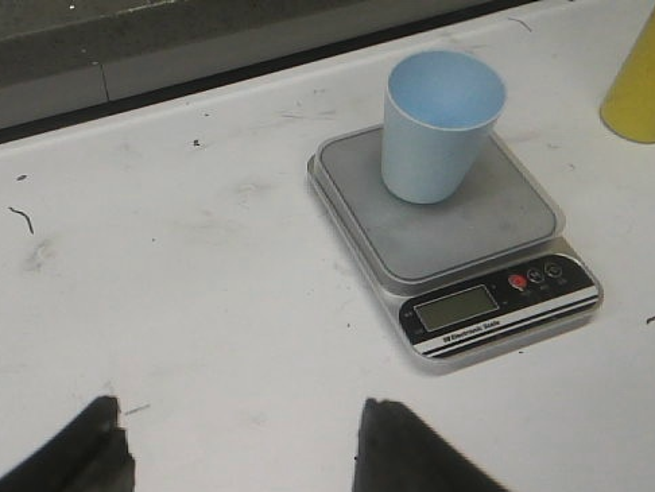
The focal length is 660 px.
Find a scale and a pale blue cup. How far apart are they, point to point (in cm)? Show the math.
Scale: pixel (475, 277), depth ≈ 45.9 cm
Pale blue cup: pixel (445, 95), depth ≈ 45.9 cm
Gap in the image plane ≈ 12.7 cm
Depth gap = 45.9 - 45.9 = 0.0 cm
Distance = √(gap in the image plane² + depth gap²) = √(12.7² + 0.0²) = 12.7 cm
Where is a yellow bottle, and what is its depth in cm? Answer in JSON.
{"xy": [640, 108], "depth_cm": 54.1}
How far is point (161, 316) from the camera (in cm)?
47.0
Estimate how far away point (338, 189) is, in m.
0.49
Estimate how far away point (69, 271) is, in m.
0.49
